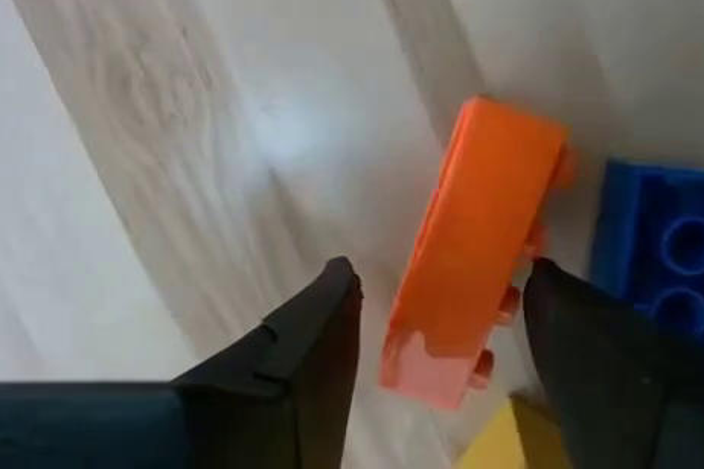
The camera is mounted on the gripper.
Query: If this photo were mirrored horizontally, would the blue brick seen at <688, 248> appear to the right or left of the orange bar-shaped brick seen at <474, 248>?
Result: left
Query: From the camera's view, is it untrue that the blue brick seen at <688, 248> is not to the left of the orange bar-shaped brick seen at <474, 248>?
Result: no
